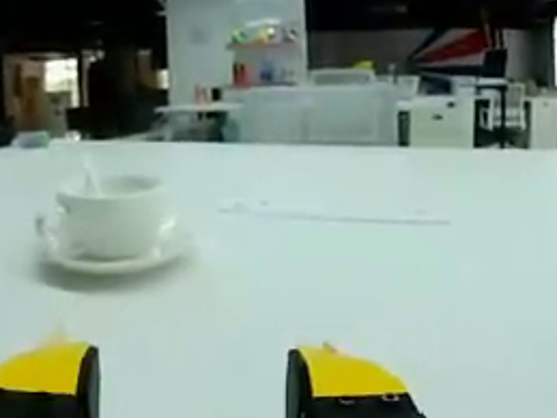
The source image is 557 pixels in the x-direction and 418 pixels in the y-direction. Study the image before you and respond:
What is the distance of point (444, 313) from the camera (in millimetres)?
306

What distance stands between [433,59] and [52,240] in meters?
5.424

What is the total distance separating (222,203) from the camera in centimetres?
61.1

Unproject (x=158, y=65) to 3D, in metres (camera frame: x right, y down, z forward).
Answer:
(-1.524, -1.829, 5.473)

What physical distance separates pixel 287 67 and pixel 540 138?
10.819 feet

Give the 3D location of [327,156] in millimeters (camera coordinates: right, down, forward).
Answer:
(108, -111, 978)

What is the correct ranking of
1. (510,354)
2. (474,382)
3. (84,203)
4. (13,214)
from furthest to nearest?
1. (13,214)
2. (84,203)
3. (510,354)
4. (474,382)

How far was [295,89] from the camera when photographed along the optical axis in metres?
1.258

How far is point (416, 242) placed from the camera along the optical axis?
44.7 cm

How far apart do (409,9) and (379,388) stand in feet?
18.345

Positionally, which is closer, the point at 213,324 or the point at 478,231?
the point at 213,324

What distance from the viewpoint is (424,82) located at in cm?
511.4

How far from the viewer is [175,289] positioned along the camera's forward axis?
34.8cm

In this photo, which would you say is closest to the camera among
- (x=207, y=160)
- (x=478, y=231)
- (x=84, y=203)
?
(x=84, y=203)

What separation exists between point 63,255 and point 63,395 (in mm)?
298

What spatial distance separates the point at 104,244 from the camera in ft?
1.143

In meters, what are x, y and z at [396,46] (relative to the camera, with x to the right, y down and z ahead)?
(1.464, -1.857, 5.049)

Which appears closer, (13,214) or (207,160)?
(13,214)

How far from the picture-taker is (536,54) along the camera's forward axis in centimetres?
490.2

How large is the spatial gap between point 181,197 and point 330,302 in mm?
365

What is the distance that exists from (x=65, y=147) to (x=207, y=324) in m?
1.068

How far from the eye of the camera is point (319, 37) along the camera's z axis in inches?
202.46

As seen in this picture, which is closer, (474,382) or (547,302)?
(474,382)
